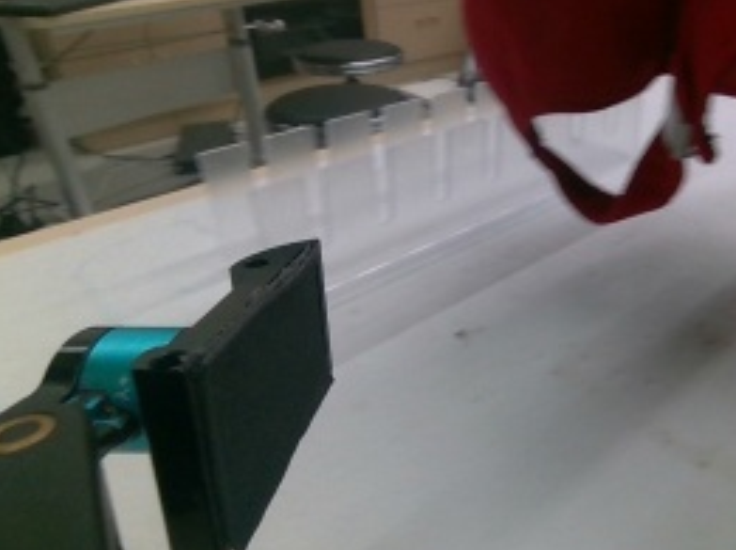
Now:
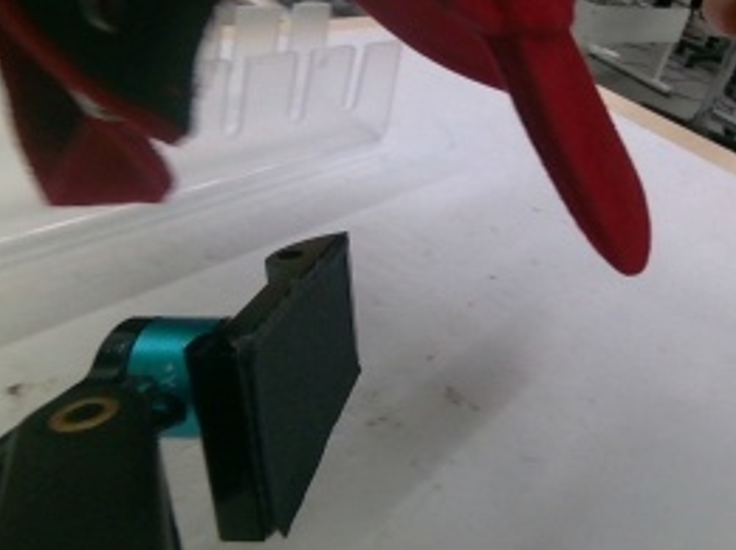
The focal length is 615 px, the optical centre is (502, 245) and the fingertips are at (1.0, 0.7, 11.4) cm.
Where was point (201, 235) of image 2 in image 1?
[533, 236]
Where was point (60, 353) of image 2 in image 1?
[478, 313]
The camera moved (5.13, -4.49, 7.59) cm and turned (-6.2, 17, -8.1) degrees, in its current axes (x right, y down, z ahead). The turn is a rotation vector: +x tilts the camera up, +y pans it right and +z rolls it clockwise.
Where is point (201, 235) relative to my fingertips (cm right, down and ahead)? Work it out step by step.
Match in image 1: (533, 236)
Lens distortion: small
Corrected for the turn = (533, 236) rotated by (6.2, -17, 8.1) degrees = (353, 159)
Shift in x = 353 - 201 = 152 px
Pixels from centre = 353 - 502 = -149 px
Depth = (focal length * move right - pixels from centre * move ahead) / shift = (615 * 5.13 - (-149) * 7.59) / 152 = (3154.95 - (-1130.91)) / 152 = 4285.86 / 152 = 28.2 cm
Right of the camera = (x - centre x) * depth / focal length = (201 - 502) * 28.2 / 615 = -13.8 cm
Down from the camera = (y - centre y) * depth / focal length = (235 - 245) * 28.2 / 615 = -0.5 cm
Offset = (right, down, depth) - fingertips = (-13.8, -0.5, 28.2) - (1.0, 0.7, 11.4) = (-14.8, -1.2, 16.8) cm
Would the fingertips close on that exact spot? no
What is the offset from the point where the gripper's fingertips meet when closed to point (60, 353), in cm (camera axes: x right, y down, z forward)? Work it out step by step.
Match in image 1: (478, 313)
Lens distortion: small
Corrected for the turn = (478, 313) rotated by (6.2, -17, 8.1) degrees = (283, 230)
Shift in x = 283 - 60 = 223 px
Pixels from centre = 283 - 502 = -219 px
Depth = (focal length * move right - pixels from centre * move ahead) / shift = (615 * 5.13 - (-219) * 7.59) / 223 = (3154.95 - (-1662.21)) / 223 = 4817.16 / 223 = 21.6 cm
Right of the camera ~ -15.7 cm
Down from the camera ~ 3.9 cm
Offset = (right, down, depth) - fingertips = (-15.7, 3.9, 21.6) - (1.0, 0.7, 11.4) = (-16.7, 3.2, 10.2) cm
Would the fingertips close on that exact spot? no
